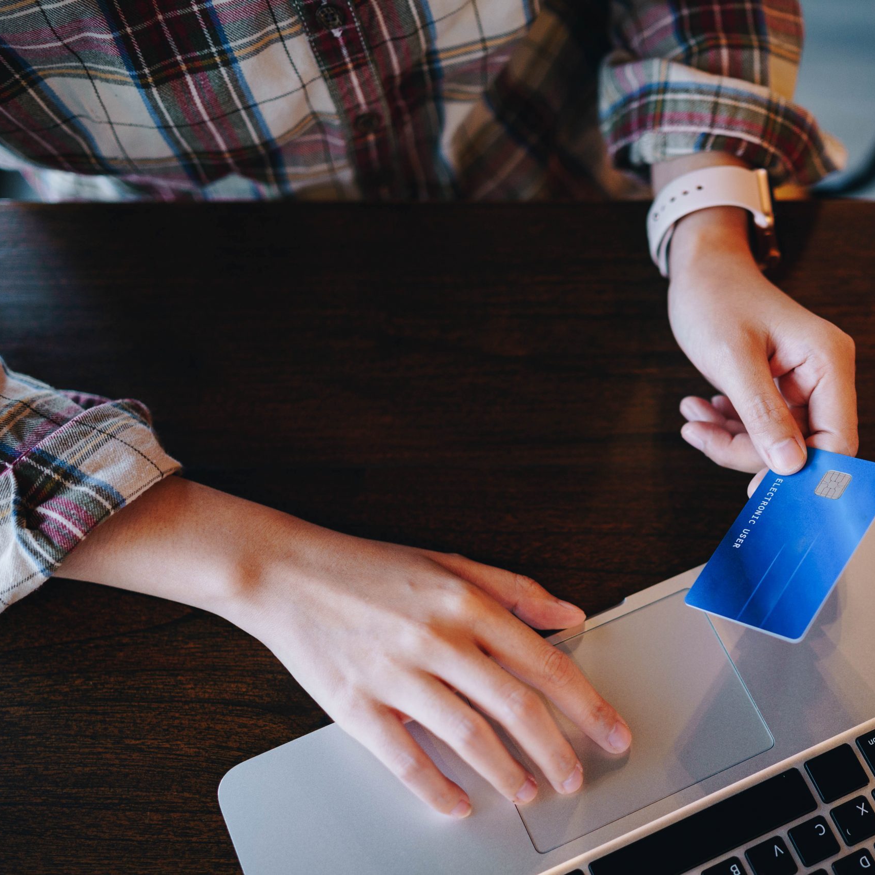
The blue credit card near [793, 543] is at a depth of 38.3 cm.
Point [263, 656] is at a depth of 40.1 cm.
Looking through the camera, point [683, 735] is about 37.5 cm away.
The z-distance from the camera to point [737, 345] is 43.4 cm.
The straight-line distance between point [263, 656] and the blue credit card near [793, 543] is 23.1 cm.
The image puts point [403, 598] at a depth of 39.1 cm.
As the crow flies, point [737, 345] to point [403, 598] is 19.4 cm.
